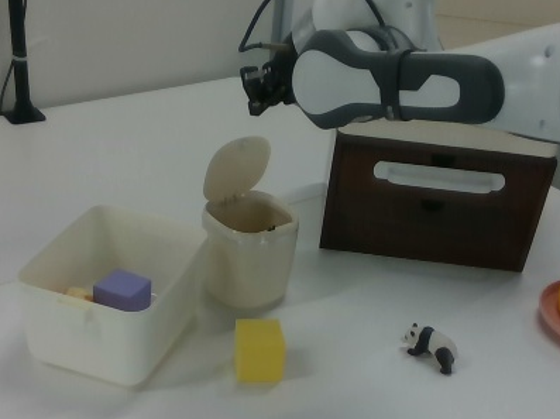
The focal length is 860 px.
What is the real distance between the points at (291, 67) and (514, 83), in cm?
37.1
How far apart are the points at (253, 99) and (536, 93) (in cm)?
48.4
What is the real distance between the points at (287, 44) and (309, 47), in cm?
17.8
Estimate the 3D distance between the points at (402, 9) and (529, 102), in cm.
22.2
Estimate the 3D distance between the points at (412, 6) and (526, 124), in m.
0.217
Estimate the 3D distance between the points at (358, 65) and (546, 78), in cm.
19.0
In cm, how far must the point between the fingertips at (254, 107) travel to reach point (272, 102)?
4.6
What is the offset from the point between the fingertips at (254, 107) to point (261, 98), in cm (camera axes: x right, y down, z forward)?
1.0, -0.4, -4.7
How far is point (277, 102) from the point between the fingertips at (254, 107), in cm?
4.9
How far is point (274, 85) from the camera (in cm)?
112.5
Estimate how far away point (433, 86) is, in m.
0.794
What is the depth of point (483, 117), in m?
0.780
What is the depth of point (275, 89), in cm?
112.7
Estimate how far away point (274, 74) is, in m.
1.096
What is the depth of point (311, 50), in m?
0.891
